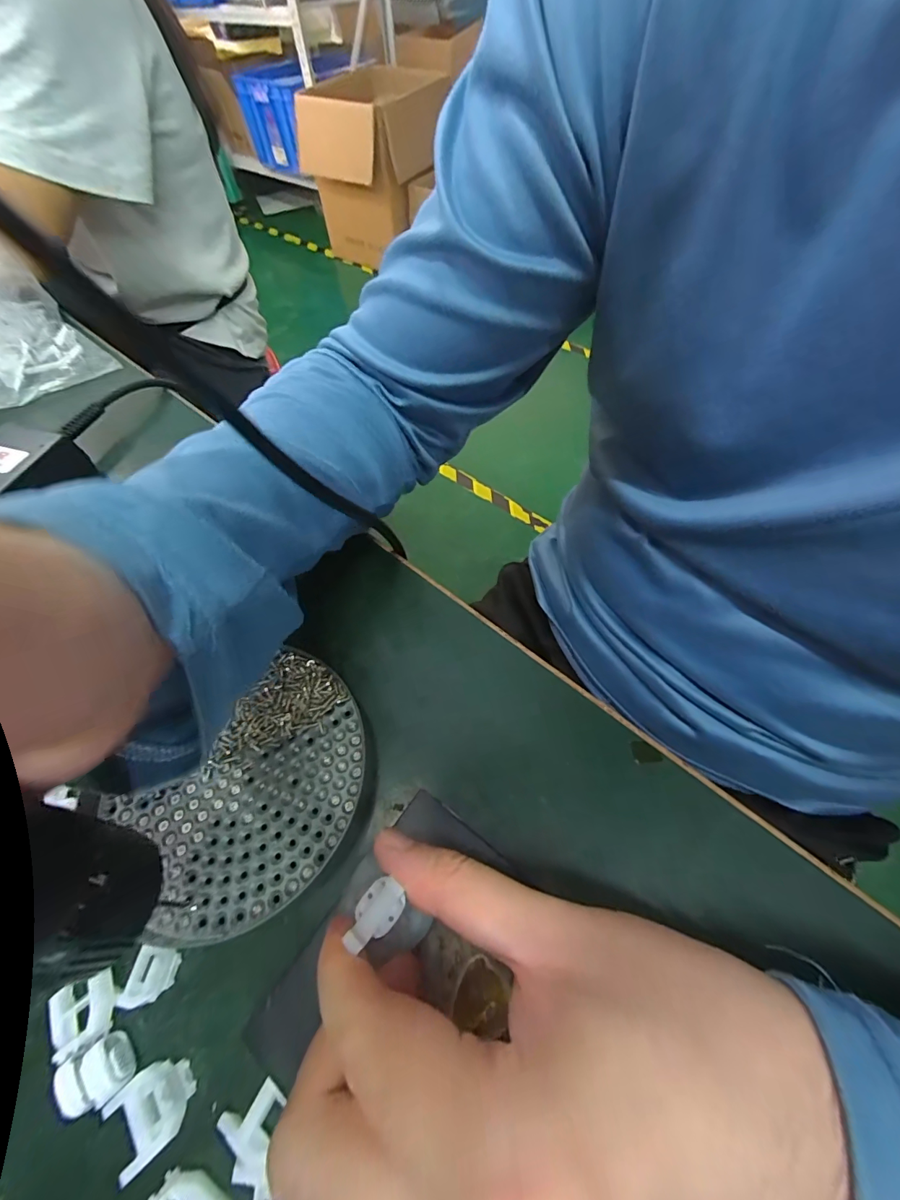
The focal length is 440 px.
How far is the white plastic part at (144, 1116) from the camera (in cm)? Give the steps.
Edge pixels: (188, 1061), (121, 1188)
True size ≈ 4.6 cm
Apparent size = sqrt((188 - 121)^2 + (1188 - 1061)^2) = 144 px
Distance from the camera = focal length * true size / apparent size = 440 * 4.6 / 144 = 14.1 cm
